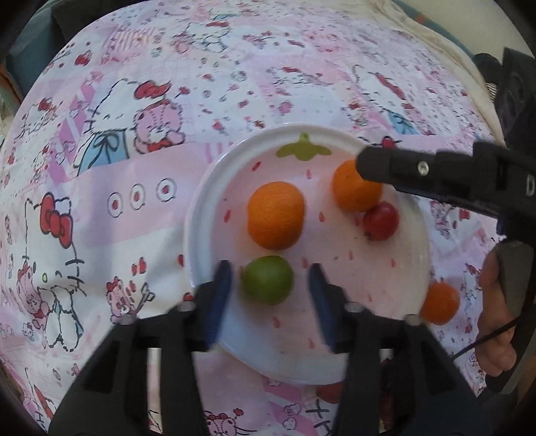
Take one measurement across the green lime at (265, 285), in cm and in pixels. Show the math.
True span: about 2.8 cm
Edge pixels: (264, 304), (269, 255)
Apparent span = sqrt((269 - 264)^2 + (304 - 255)^2) = 49 px
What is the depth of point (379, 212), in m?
0.150
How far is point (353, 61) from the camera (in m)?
0.240
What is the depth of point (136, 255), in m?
0.119
